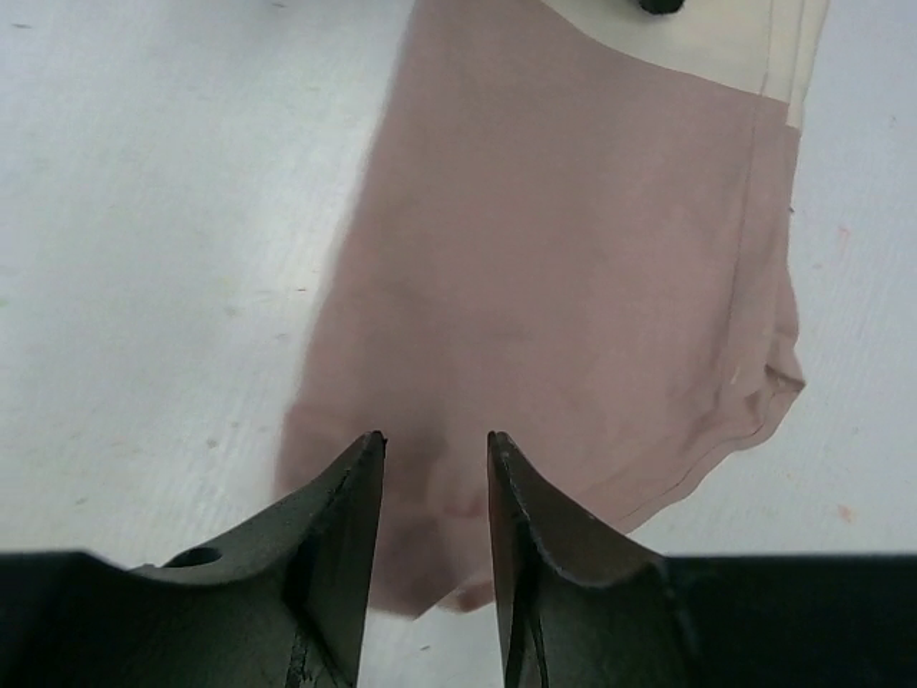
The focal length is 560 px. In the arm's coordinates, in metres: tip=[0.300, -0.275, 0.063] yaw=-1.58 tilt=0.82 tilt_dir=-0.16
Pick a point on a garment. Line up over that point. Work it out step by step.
Garment: at (562, 275)
Spot straight below the gripper: (421, 414)
Error right in the picture ≈ 0.051 m
Error up in the picture ≈ 0.048 m
Picture right, in the arm's axes = (cos(yaw), sin(yaw)) = (cos(-1.58), sin(-1.58)) = (-0.009, -1.000)
Picture up, in the arm's axes = (-sin(yaw), cos(yaw)) = (1.000, -0.009)
Move = error right × picture right + error up × picture up = 0.051 × (-0.009, -1.000) + 0.048 × (1.000, -0.009) = (0.048, -0.051) m
Goal = tip + move = (0.300, -0.275) + (0.048, -0.051) = (0.348, -0.326) m
Distance to move = √(0.048² + (-0.051)²) = 0.070 m
Lined up before the move (within 0.02 m)? 0.070 ≥ 0.02, so no
